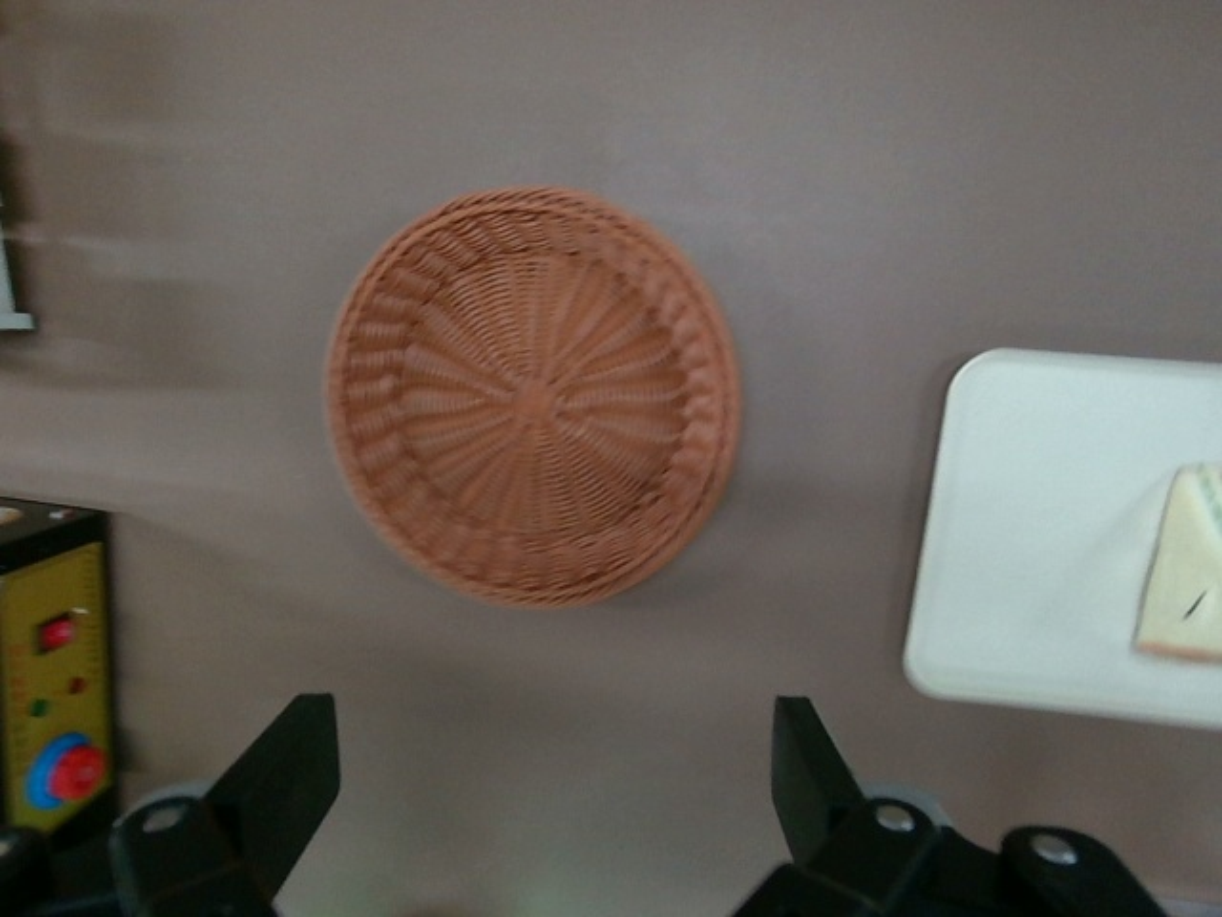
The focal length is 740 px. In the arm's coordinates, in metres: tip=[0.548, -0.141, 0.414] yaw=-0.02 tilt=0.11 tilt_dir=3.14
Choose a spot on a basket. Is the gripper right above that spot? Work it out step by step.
Basket: pixel (535, 392)
Where the gripper would land: (655, 449)
Gap right in the picture ≈ -0.089 m
Gap up in the picture ≈ 0.043 m
Picture right, in the arm's axes = (cos(yaw), sin(yaw)) = (cos(-0.02), sin(-0.02)) = (1.000, -0.020)
Picture up, in the arm's axes = (-sin(yaw), cos(yaw)) = (0.020, 1.000)
Move = gap right × picture right + gap up × picture up = -0.089 × (1.000, -0.020) + 0.043 × (0.020, 1.000) = (-0.088, 0.045) m
Goal = tip + move = (0.548, -0.141) + (-0.088, 0.045) = (0.460, -0.096) m
Distance to move = √((-0.088)² + 0.045²) = 0.099 m
Lined up (within 0.02 m)? 0.099 ≥ 0.02, so no
